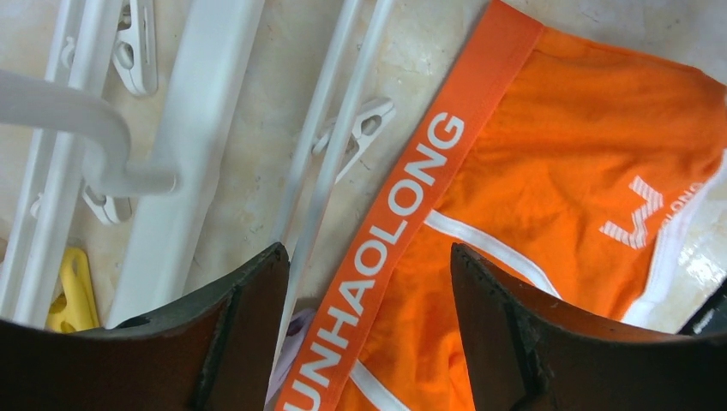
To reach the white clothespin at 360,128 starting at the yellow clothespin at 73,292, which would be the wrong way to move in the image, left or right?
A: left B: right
A
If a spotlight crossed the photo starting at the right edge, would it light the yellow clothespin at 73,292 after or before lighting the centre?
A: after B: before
A
